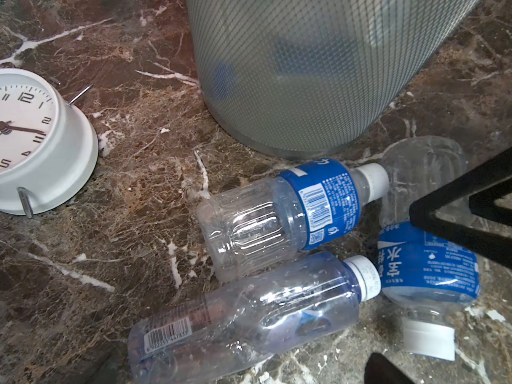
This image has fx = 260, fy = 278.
### To get the white clock sliding toward the blue-labelled bottle @ x=283, y=215, which side of it do I hit, left or right, camera view?
left

### To make more packing room between the gripper and the white clock, which direction should the white clock be pushed, as seen from the camera, left or right?
left

